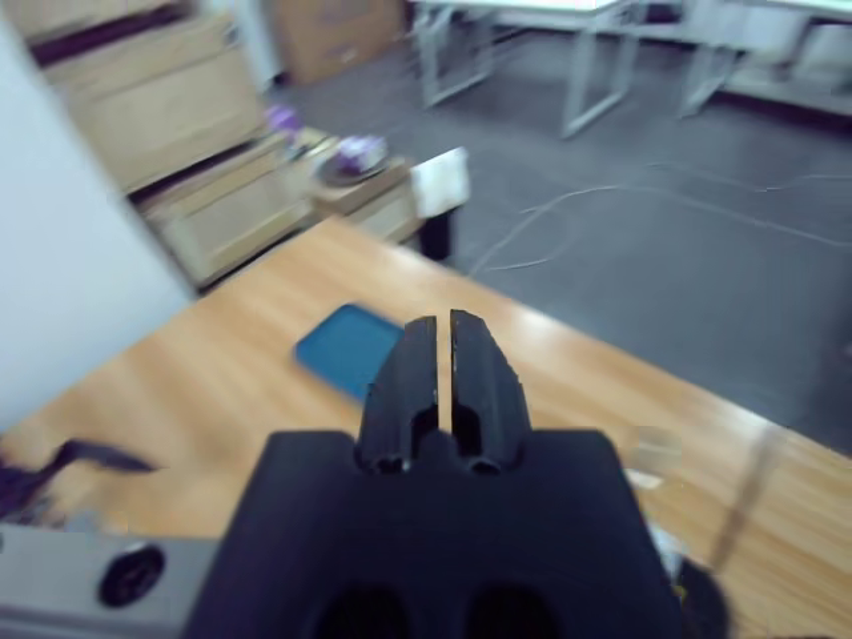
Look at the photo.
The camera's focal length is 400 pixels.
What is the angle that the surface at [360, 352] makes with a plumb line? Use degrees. 90°
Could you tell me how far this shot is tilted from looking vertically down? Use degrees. 42°
